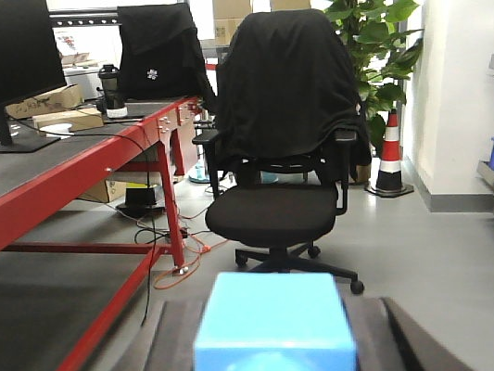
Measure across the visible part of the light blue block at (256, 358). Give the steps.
Real span ~ 2.9 cm
Edges: (193, 358), (358, 358)
Span in pixels = 358 - 193 = 165 px
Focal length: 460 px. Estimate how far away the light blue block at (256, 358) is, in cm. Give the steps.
Depth = focal length * real span / span in pixels = 460 * 2.9 / 165 = 8.1 cm
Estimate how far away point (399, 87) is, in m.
2.749
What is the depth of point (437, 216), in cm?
255.1
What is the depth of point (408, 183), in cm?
299.0
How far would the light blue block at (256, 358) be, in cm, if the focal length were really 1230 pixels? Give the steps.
Depth = focal length * real span / span in pixels = 1230 * 2.9 / 165 = 21.6 cm
